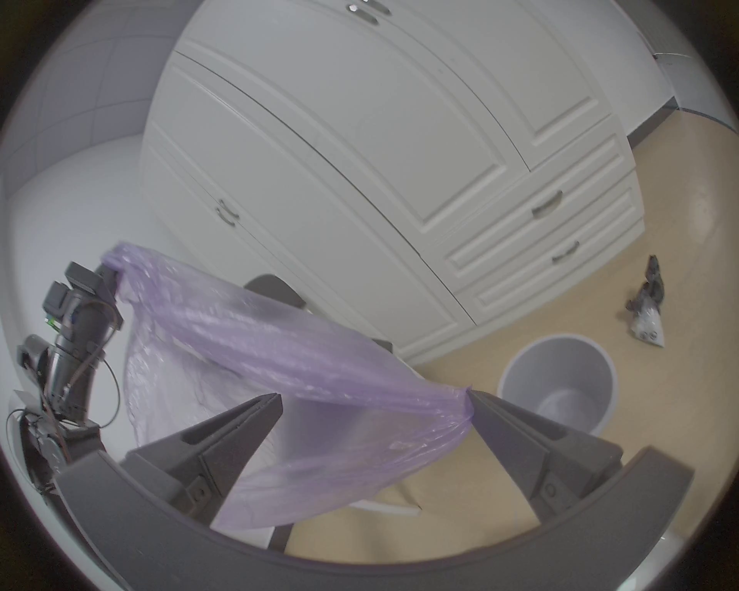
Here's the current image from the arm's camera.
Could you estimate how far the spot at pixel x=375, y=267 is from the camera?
Roughly 655 mm.
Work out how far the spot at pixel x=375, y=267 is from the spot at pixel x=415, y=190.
Roughly 269 mm.
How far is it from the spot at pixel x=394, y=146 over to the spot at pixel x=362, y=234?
Roughly 266 mm.
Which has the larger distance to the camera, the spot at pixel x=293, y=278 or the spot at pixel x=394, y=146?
The spot at pixel x=293, y=278.
